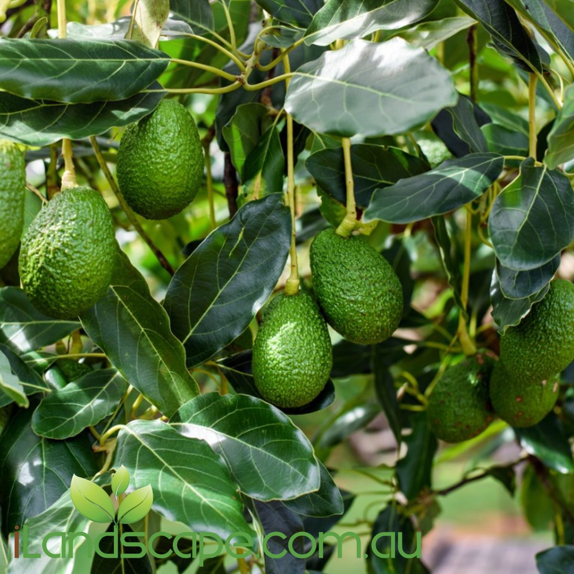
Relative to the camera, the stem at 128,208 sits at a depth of 92.4 centimeters.
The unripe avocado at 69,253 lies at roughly 74.9 centimeters from the camera.
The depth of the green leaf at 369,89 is 71.2 centimeters.
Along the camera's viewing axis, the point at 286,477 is 75.2 centimeters out.
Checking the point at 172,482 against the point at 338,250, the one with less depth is the point at 172,482.
